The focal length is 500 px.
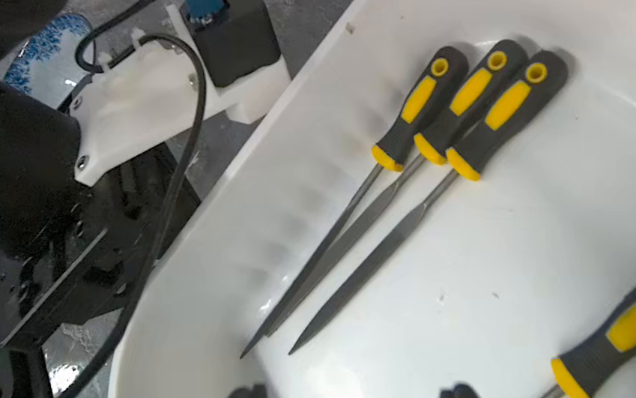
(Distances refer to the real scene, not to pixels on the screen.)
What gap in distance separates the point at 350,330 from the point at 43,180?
0.455ft

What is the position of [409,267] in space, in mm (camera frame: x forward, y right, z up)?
(229, 42, -27)

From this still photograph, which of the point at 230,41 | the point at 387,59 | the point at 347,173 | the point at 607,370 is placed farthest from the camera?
the point at 347,173

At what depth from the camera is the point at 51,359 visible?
0.36 metres

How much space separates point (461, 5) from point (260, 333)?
0.17m

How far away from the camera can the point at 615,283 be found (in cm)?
18.2

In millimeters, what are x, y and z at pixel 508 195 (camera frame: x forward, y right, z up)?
(210, 81, 2)

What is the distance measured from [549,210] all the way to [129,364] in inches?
7.18

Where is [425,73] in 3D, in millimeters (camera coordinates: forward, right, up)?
(227, 51, 55)

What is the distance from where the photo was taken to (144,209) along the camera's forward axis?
20.0 centimetres

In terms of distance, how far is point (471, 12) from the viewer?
0.21m

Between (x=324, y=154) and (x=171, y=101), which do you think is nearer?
(x=171, y=101)

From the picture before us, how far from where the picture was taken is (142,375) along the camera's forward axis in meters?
0.23

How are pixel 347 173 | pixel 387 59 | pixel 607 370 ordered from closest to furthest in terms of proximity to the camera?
1. pixel 607 370
2. pixel 387 59
3. pixel 347 173

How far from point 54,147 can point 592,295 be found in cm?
20.4

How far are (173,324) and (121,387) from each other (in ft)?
0.09

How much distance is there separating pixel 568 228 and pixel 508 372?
0.185 feet

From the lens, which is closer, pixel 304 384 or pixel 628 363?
pixel 628 363

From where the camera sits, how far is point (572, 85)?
0.666ft

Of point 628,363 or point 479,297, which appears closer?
point 628,363

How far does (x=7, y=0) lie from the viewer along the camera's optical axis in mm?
114

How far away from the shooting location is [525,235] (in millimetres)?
203

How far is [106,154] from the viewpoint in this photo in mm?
196
